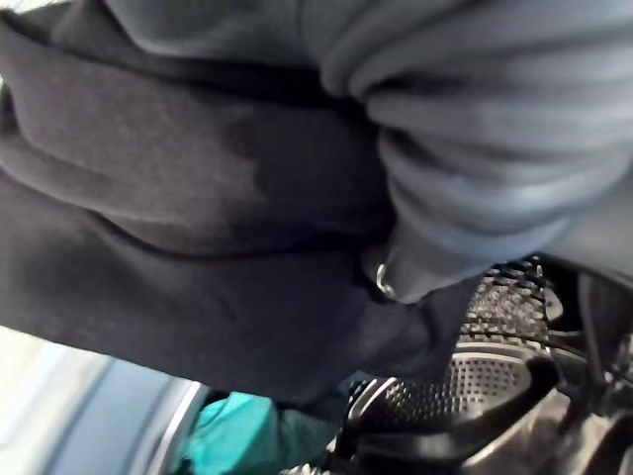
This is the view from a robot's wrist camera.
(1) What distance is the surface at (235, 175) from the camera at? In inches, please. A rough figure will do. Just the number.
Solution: 3
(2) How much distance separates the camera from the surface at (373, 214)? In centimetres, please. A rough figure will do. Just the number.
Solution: 9
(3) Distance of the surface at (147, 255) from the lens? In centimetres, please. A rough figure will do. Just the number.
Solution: 10
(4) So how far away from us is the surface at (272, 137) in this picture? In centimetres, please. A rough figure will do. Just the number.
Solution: 8
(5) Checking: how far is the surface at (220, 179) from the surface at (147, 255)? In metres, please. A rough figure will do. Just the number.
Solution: 0.04
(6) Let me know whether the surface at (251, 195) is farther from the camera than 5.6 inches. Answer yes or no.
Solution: No.
